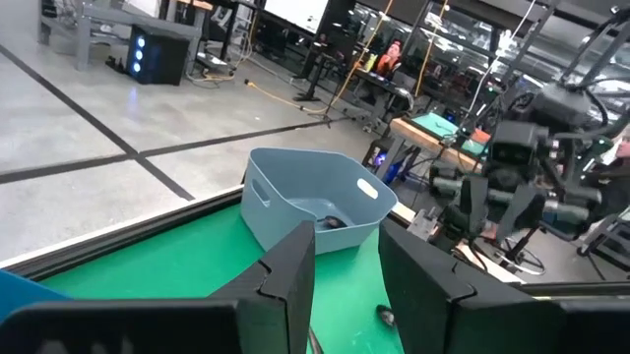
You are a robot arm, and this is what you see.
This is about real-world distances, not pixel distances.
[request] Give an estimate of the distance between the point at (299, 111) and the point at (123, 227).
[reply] 376 centimeters
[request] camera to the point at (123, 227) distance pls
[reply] 42 centimeters
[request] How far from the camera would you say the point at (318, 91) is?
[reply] 516 centimeters
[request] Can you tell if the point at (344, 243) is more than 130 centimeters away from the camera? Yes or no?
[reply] no
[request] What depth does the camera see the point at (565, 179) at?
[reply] 37 centimeters
